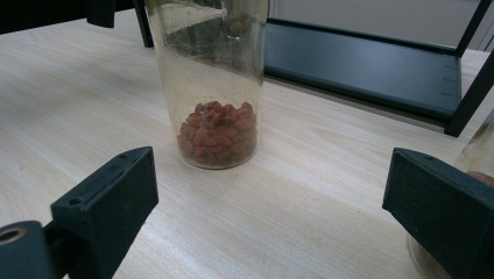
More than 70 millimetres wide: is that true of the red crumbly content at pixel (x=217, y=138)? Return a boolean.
False

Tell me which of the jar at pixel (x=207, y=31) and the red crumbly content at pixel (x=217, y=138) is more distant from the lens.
The red crumbly content

